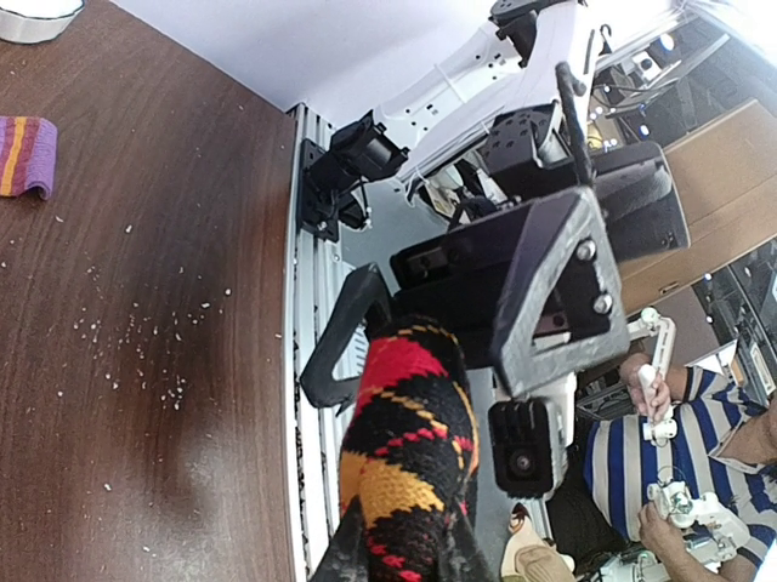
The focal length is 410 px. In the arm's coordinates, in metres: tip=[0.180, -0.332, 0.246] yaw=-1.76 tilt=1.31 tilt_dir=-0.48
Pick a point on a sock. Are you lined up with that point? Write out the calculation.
Sock: pixel (407, 437)
Where the gripper would land if it went straight down: (150, 542)
Offset right in the image ≈ -0.016 m, after correcting for the viewing angle (in raw pixels, the point is right of the landing spot)
Offset up in the image ≈ 0.012 m
Image right, in the arm's axes = (cos(yaw), sin(yaw)) = (cos(-1.76), sin(-1.76)) = (-0.188, -0.982)
Image up, in the arm's axes = (-sin(yaw), cos(yaw)) = (0.982, -0.188)
Move = offset right × image right + offset up × image up = -0.016 × (-0.188, -0.982) + 0.012 × (0.982, -0.188) = (0.015, 0.013) m
Target = tip + move = (0.180, -0.332) + (0.015, 0.013) = (0.195, -0.319) m
Length of the move = √(0.015² + 0.013²) = 0.01985 m
Lined up (within 0.02 m)? 0.01985 < 0.02, so yes
